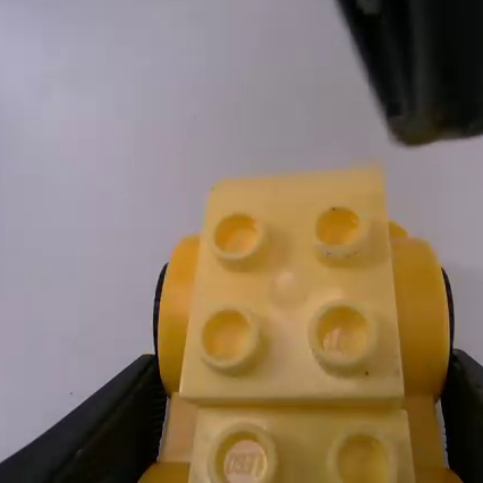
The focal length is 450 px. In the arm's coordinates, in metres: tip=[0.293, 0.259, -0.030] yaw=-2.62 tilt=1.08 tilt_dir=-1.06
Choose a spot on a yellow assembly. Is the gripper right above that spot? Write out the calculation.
Yellow assembly: pixel (287, 290)
Spot straight below the gripper: (300, 379)
Gap right in the image ~ -0.002 m
Gap up in the image ~ 0.006 m
Image right, in the arm's axes = (cos(yaw), sin(yaw)) = (cos(-2.62), sin(-2.62)) = (-0.867, -0.498)
Image up, in the arm's axes = (-sin(yaw), cos(yaw)) = (0.498, -0.867)
Move = gap right * image right + gap up * image up = -0.002 * (-0.867, -0.498) + 0.006 * (0.498, -0.867) = (0.005, -0.004) m
Target = tip + move = (0.293, 0.259) + (0.005, -0.004) = (0.298, 0.255) m
Distance to move = sqrt(0.005**2 + (-0.004)**2) = 0.006 m
Lined up (within 0.02 m)? 0.006 < 0.02, so yes
